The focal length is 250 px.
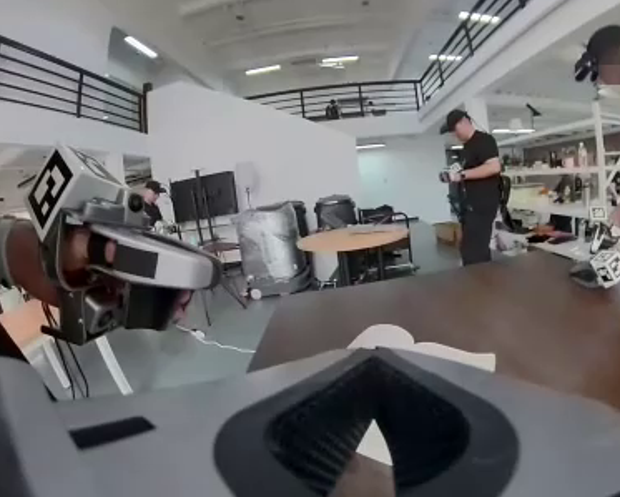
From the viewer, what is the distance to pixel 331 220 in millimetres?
3018

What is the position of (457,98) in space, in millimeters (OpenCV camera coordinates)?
(2325, -2476, 3179)

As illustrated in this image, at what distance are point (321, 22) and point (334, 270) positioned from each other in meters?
6.25

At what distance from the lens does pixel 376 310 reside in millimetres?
774

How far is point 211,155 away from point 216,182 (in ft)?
1.62

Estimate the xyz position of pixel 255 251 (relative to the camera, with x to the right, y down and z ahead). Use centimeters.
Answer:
(-65.7, 4.2, 305.2)

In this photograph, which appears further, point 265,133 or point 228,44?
point 228,44

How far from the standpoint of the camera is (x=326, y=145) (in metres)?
4.19

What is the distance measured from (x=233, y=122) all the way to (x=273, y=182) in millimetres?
1277

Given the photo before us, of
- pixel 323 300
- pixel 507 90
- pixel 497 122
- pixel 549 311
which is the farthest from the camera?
pixel 497 122

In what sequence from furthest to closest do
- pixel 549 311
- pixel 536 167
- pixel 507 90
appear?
pixel 507 90
pixel 536 167
pixel 549 311

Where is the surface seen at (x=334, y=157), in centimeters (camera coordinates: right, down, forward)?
(40.1, -161.1, 422.4)

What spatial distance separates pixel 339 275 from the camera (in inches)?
108.84

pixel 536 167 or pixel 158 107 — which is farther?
pixel 158 107

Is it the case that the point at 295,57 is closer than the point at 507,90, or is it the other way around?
the point at 507,90

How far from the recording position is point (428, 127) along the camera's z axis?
15.916 ft

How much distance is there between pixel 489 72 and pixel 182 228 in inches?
210.78

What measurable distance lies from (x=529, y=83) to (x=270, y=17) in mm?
5987

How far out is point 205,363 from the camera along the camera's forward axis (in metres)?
1.97

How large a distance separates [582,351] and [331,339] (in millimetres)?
614

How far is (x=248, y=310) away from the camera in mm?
2880

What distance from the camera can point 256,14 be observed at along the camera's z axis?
4.70 meters

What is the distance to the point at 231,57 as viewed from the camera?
639.3 cm
